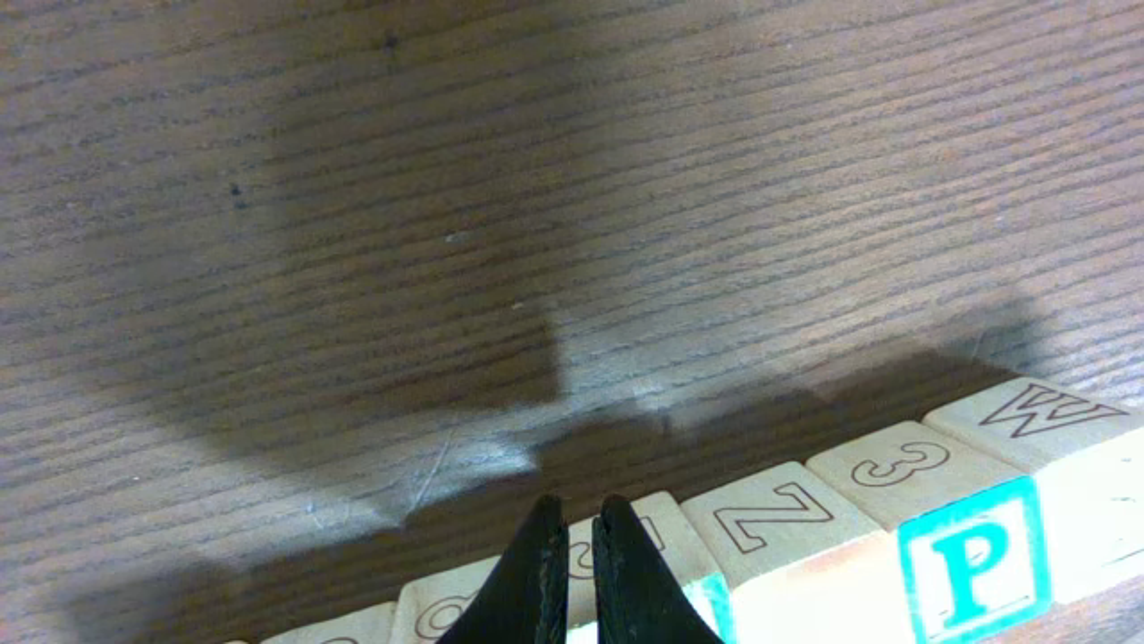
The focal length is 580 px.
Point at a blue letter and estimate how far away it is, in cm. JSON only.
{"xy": [991, 530], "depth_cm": 10.4}
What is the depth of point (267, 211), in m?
0.104
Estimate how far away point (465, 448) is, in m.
0.117
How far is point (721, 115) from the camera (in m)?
0.113
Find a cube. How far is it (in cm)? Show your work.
Position in the image: (942, 494)
Edges: (898, 553), (1024, 475)
Size in the image = √((1024 - 898)² + (553 - 475)²) = 148 px
Actual size ≈ 2.8 cm
Depth = focal length × actual size / size in the image = 580 × 2.8 / 148 = 11.0 cm
